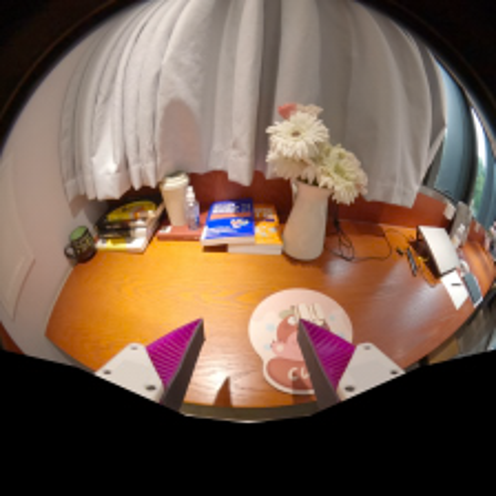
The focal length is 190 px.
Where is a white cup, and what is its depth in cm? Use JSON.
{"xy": [173, 187], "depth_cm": 49.1}
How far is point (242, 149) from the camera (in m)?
0.403
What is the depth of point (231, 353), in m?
0.328
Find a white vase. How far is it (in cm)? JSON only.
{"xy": [304, 235], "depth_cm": 48.9}
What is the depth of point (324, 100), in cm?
41.4
